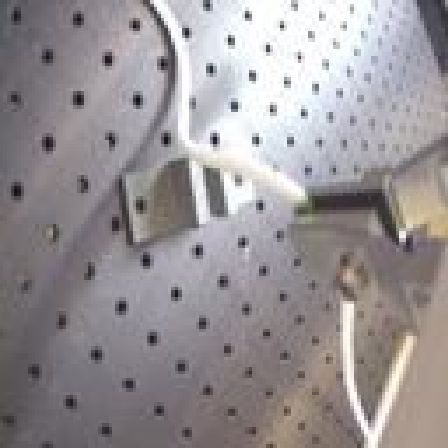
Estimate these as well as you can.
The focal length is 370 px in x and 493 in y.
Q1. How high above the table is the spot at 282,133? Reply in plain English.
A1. Its height is 0 mm.

